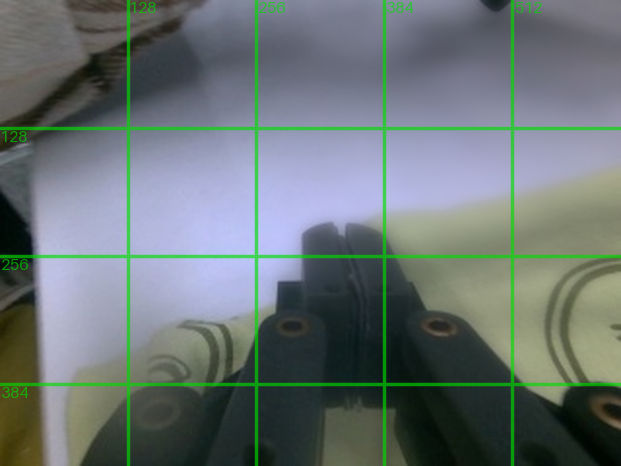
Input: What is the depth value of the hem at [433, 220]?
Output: 100 millimetres
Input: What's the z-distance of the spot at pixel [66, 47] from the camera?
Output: 134 millimetres
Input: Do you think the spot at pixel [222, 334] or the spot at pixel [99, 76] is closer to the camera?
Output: the spot at pixel [222, 334]
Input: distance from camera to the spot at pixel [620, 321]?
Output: 89 millimetres
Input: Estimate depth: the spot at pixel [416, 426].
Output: 69 millimetres
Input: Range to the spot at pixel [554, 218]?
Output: 98 millimetres
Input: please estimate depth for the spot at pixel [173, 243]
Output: 132 millimetres
